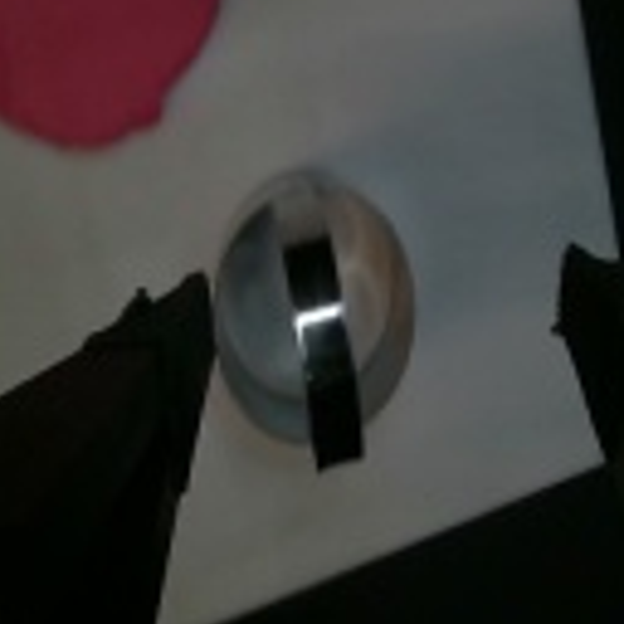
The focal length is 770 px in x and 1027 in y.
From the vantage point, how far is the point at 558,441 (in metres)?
0.269

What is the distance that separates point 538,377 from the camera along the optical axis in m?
0.265

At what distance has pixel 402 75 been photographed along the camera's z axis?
9.77 inches

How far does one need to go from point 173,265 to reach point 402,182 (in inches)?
3.09

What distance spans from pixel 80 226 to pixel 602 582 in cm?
20.4

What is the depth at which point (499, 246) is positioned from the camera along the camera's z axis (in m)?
0.258

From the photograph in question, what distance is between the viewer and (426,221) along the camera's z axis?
256 mm

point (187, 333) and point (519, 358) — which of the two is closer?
point (187, 333)

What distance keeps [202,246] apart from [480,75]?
0.102m

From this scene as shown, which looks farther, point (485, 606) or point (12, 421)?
point (485, 606)

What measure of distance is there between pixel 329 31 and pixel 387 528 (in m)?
0.129

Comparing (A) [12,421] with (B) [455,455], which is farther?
(B) [455,455]

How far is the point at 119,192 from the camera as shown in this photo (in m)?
0.247

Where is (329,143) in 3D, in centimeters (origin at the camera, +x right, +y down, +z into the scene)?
(0.6, -4.2, 25.0)

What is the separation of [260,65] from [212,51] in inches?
0.63

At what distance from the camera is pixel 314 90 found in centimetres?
24.7

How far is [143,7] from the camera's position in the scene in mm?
238

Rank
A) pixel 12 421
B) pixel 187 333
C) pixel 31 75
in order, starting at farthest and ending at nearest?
1. pixel 31 75
2. pixel 187 333
3. pixel 12 421

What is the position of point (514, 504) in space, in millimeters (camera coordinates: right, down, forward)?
(71, 50, 271)

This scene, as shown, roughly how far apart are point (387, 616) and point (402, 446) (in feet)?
0.152

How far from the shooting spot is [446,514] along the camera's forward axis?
0.270 m

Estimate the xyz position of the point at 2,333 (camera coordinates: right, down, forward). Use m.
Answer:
(-0.100, 0.005, 0.251)

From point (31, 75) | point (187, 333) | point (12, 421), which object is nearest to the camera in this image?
point (12, 421)
